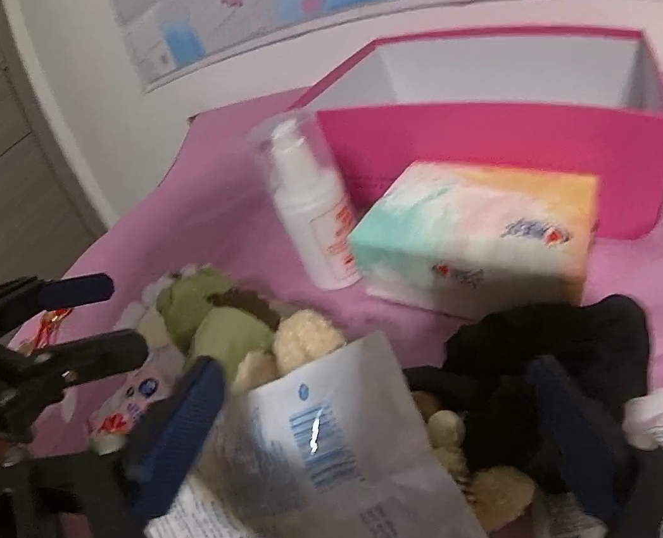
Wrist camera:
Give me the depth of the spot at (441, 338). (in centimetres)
20.8cm.
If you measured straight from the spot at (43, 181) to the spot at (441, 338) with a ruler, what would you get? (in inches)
60.5in.
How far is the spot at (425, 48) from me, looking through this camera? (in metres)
0.344m.
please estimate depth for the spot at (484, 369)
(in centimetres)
15.5cm.
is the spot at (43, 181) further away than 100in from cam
No.
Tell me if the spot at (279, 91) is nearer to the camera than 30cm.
No.
